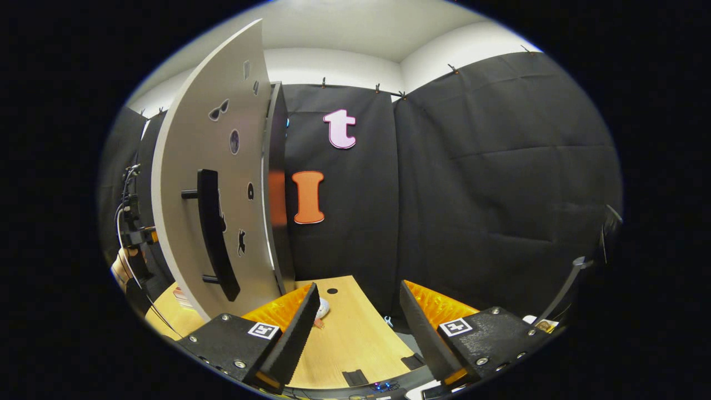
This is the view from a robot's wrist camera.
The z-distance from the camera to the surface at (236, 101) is 0.185 metres.
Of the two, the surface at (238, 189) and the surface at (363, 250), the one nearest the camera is the surface at (238, 189).
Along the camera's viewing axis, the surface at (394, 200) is 1.117 metres out.
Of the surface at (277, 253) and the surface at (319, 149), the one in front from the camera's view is the surface at (277, 253).
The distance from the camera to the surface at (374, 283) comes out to 1.125 metres.
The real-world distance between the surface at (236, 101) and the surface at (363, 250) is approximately 1.063 metres.
